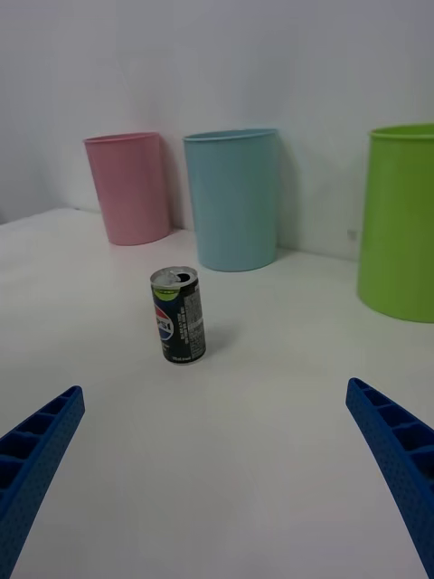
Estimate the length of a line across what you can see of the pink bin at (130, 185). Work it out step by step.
Actual size ≈ 15.0 cm
Opposite edges: (97, 193), (165, 184)
Size in pixels = √((165 - 97)² + (193 - 184)²) = 69 px
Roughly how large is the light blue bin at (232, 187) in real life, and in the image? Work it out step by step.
Actual size ≈ 26.3 cm
Opposite edges: (229, 130), (240, 269)
Size in pixels = √((240 - 229)² + (269 - 130)²) = 139 px
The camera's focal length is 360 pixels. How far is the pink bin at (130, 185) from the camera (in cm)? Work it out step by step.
Distance = focal length × actual size / size in pixels = 360 × 15.0 / 69 = 78.3 cm
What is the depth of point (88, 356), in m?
0.444
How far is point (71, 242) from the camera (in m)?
0.849
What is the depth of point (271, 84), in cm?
59.7
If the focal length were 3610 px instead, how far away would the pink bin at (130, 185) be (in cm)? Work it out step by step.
Distance = focal length × actual size / size in pixels = 3610 × 15.0 / 69 = 784.8 cm
